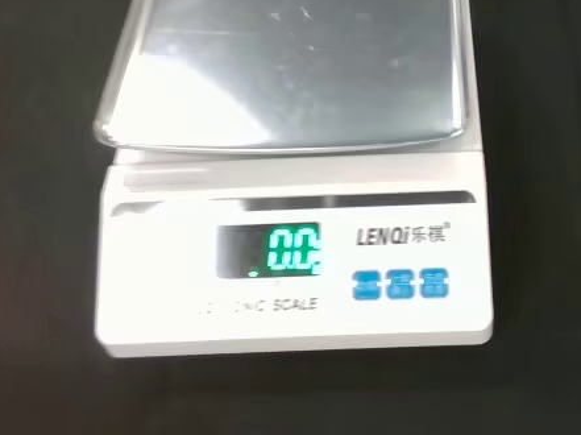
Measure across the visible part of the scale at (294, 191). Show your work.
True size ≈ 17.9 cm
Edges: (115, 147), (479, 133)
Apparent size = √((479 − 115)² + (147 − 133)²) = 364 px
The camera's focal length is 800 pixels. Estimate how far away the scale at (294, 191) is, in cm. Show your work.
Distance from the camera = focal length × true size ÷ apparent size = 800 × 17.9 ÷ 364 = 39.3 cm
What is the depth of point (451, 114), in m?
0.397
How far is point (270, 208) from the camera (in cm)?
39.4
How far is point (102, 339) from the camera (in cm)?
38.0
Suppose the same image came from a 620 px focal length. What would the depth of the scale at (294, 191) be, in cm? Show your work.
Distance from the camera = focal length × true size ÷ apparent size = 620 × 17.9 ÷ 364 = 30.5 cm
